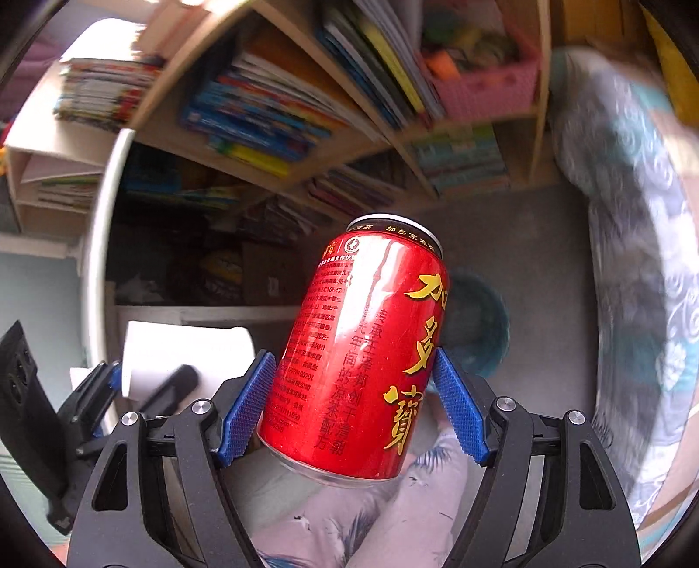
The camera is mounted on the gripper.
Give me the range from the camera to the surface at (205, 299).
675 millimeters.

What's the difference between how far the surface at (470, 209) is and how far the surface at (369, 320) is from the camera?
607 millimeters.

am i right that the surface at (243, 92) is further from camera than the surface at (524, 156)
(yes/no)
No.

